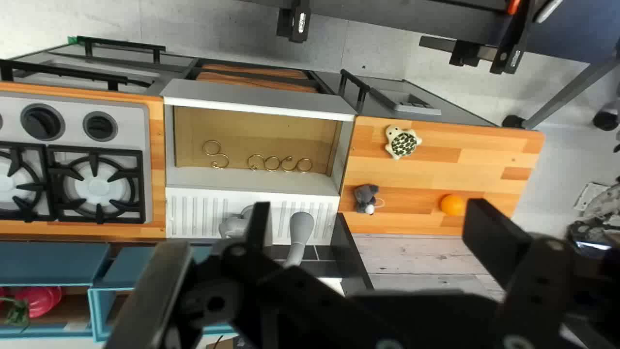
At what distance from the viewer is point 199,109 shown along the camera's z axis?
659mm

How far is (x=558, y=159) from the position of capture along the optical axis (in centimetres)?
150.9

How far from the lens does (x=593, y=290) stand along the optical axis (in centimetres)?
11.1

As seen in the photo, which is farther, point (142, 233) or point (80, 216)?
point (142, 233)

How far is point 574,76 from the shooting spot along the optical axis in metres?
1.310

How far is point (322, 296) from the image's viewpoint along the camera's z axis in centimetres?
8.6

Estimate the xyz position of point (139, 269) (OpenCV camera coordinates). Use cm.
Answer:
(-29.3, 16.3, 61.2)

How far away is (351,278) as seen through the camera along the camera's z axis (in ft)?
1.981

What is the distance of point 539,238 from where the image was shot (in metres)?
0.121

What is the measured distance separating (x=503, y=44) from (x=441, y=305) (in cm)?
55.7

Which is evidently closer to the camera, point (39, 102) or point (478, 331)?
point (478, 331)

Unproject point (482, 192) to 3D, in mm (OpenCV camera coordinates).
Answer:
(359, 37, 741)

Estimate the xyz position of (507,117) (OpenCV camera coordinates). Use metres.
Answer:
(0.742, -0.218, 1.338)

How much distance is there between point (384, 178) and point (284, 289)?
0.617 m

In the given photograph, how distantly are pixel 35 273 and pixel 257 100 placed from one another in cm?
46.8

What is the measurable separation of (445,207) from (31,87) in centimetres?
74.5

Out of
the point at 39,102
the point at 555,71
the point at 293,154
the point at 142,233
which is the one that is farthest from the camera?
the point at 555,71

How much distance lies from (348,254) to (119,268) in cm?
39.6

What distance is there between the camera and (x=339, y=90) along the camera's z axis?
893mm

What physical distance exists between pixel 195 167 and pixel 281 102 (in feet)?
0.710

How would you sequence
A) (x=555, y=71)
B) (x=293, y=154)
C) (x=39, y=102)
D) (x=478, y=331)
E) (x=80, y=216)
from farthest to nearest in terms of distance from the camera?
1. (x=555, y=71)
2. (x=293, y=154)
3. (x=80, y=216)
4. (x=39, y=102)
5. (x=478, y=331)

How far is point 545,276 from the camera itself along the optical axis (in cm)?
9.3

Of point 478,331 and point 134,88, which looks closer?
point 478,331
